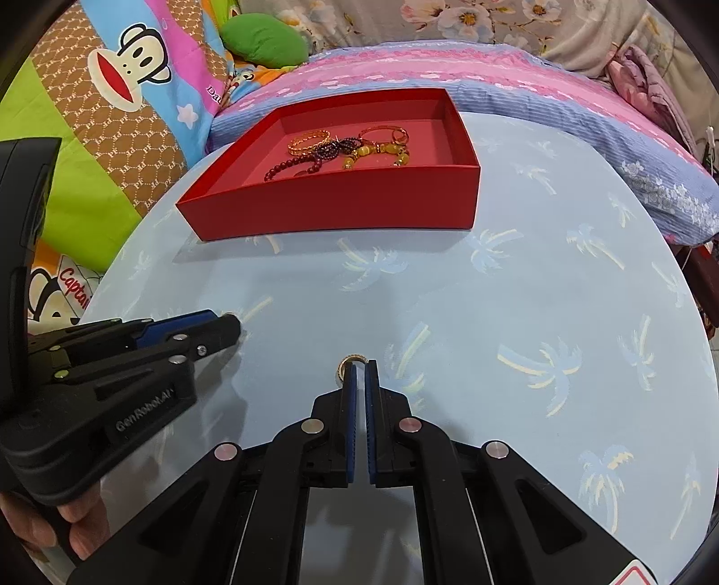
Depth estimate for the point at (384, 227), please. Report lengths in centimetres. That's 19.2 centimetres.
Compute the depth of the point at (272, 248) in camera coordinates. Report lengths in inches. Maybe 8.1 inches.
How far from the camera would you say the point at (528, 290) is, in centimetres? The point at (528, 290) sits about 14.7 centimetres away.
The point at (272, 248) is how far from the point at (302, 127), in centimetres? They're about 25.7 centimetres apart.
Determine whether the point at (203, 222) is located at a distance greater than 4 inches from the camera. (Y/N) Y
